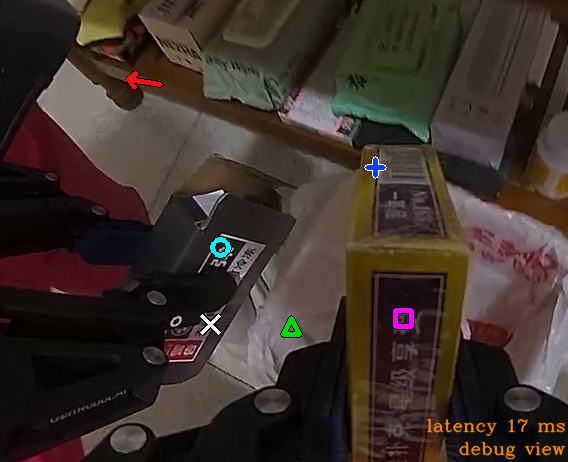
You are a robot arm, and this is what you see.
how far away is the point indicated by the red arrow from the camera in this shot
~634 millimetres.
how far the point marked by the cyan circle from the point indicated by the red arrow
~545 millimetres.
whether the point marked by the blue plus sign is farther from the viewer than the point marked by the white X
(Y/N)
N.
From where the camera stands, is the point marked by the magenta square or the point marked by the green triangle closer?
The point marked by the magenta square.
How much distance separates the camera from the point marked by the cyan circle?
~179 millimetres.
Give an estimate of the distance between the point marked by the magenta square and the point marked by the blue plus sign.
~44 millimetres.
